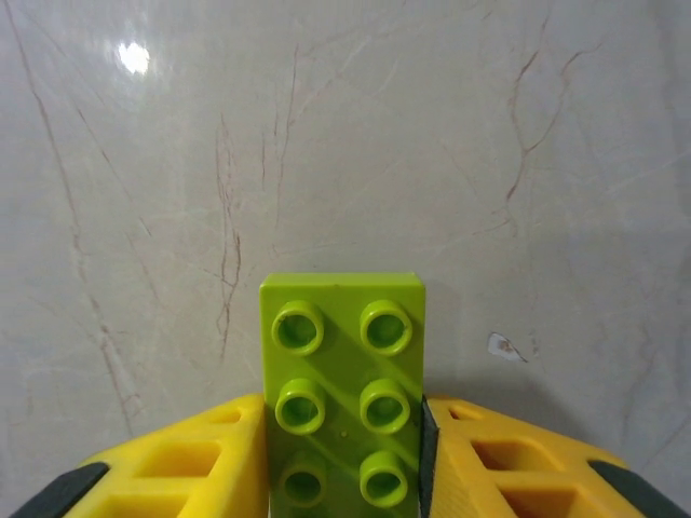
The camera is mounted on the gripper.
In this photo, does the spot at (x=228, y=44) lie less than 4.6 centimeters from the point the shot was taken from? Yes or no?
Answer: No
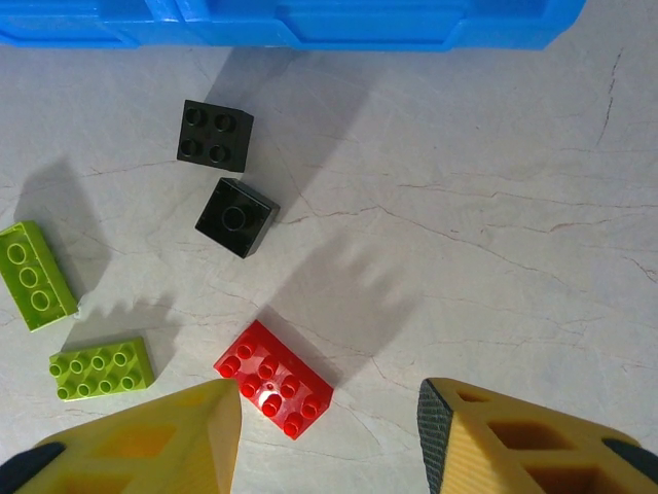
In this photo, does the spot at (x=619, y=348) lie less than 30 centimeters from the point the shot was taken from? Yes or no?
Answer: Yes
